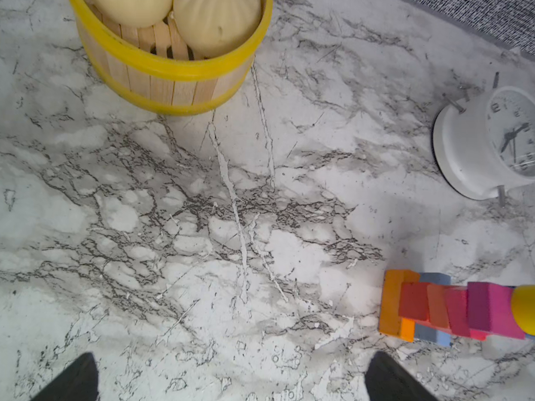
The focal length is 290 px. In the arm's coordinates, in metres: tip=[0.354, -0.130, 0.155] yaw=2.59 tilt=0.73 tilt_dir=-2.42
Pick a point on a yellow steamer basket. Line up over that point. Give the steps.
Yellow steamer basket: at (145, 62)
Spot straight below the gripper: (179, 314)
Error right in the image ≈ -0.037 m
Error up in the image ≈ 0.166 m
Image right, in the arm's axes = (cos(yaw), sin(yaw)) = (cos(2.59), sin(2.59)) = (-0.852, 0.524)
Image up, in the arm's axes = (-sin(yaw), cos(yaw)) = (-0.524, -0.852)
Move = error right * image right + error up * image up = -0.037 * (-0.852, 0.524) + 0.166 * (-0.524, -0.852) = (-0.055, -0.161) m
New position = tip + move = (0.354, -0.130) + (-0.055, -0.161) = (0.299, -0.291) m
Distance to move = sqrt((-0.055)^2 + (-0.161)^2) = 0.170 m
Lined up already (within 0.02 m)? 0.170 >= 0.02, so no
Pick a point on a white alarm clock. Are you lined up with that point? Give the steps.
White alarm clock: at (491, 131)
Spot straight below the gripper: (179, 314)
Error right in the image ≈ 0.318 m
Error up in the image ≈ 0.169 m
Image right, in the arm's axes = (cos(yaw), sin(yaw)) = (cos(2.59), sin(2.59)) = (-0.852, 0.524)
Image up, in the arm's axes = (-sin(yaw), cos(yaw)) = (-0.524, -0.852)
Move = error right * image right + error up * image up = 0.318 * (-0.852, 0.524) + 0.169 * (-0.524, -0.852) = (-0.359, 0.023) m
New position = tip + move = (0.354, -0.130) + (-0.359, 0.023) = (-0.005, -0.107) m
Distance to move = sqrt((-0.359)^2 + 0.023^2) = 0.360 m
Lined up (within 0.02 m)? 0.360 >= 0.02, so no
